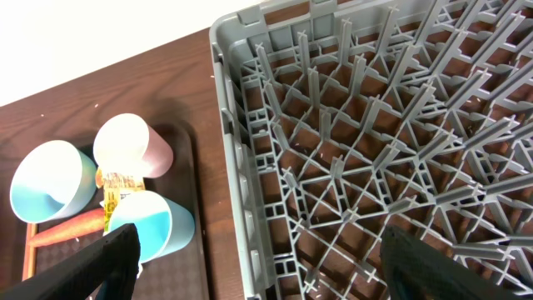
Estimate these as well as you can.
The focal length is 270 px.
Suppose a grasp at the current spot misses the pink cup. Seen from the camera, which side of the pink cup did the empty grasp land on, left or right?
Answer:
Right
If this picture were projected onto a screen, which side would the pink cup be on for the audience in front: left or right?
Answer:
Left
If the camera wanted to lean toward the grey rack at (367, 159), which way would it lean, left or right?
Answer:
Right
